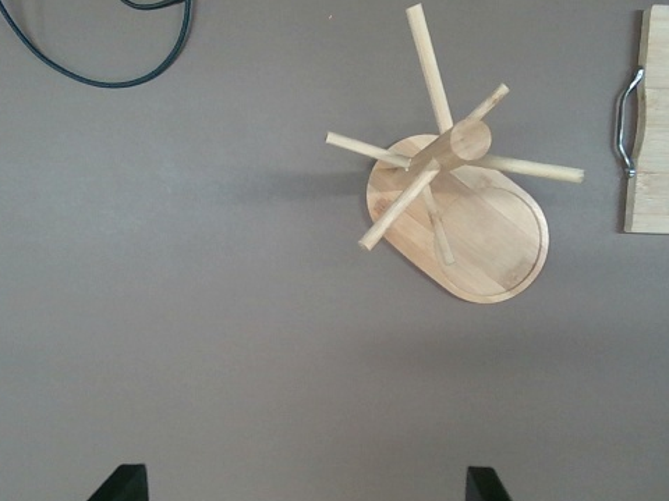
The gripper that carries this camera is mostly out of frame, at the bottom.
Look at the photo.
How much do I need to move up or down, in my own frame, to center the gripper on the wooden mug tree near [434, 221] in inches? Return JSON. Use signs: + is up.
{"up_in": 3.9}
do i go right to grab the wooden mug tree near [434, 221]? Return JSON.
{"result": true}
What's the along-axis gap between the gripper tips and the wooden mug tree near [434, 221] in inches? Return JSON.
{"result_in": 12.9}
